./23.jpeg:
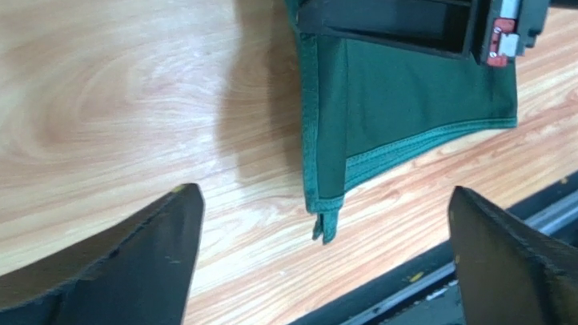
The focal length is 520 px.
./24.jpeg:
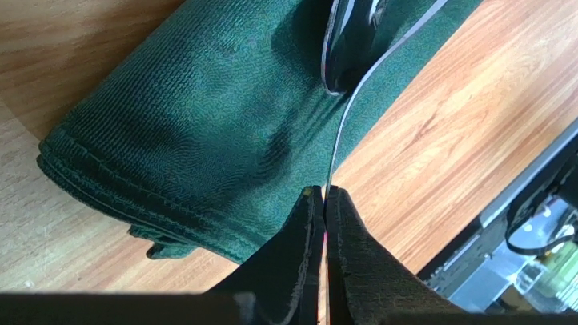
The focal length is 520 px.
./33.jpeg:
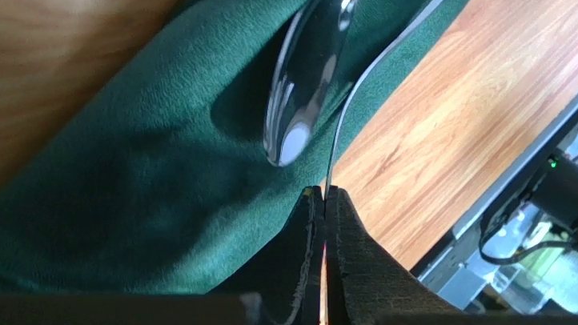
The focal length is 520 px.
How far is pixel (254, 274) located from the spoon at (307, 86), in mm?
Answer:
Approx. 59mm.
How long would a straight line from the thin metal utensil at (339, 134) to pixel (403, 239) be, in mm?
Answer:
Approx. 201mm.
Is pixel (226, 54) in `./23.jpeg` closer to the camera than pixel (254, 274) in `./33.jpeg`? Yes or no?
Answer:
No.
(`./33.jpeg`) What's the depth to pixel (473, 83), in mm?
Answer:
Approx. 254mm.
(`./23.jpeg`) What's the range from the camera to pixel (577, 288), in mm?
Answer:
Approx. 77mm.
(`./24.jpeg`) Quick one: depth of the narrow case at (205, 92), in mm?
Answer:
Approx. 116mm.
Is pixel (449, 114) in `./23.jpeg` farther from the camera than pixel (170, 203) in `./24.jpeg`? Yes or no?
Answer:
Yes.
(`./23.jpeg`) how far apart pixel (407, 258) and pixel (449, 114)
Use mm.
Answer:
Approx. 111mm.
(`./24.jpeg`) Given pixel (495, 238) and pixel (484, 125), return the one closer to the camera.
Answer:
Pixel (484, 125).
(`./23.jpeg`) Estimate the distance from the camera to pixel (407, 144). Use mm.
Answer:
Approx. 349mm.
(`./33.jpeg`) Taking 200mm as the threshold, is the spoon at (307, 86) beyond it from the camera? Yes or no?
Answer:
No.
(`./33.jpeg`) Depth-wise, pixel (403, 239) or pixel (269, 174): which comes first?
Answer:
Pixel (269, 174).
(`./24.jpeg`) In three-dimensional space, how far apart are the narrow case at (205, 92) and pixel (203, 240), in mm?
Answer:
Approx. 44mm.
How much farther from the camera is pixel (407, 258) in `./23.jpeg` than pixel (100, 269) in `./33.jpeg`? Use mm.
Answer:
266mm.
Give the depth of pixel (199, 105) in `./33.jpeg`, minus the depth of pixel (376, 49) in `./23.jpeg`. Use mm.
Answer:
-216mm.
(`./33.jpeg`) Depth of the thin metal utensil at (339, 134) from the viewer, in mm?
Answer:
Approx. 161mm.
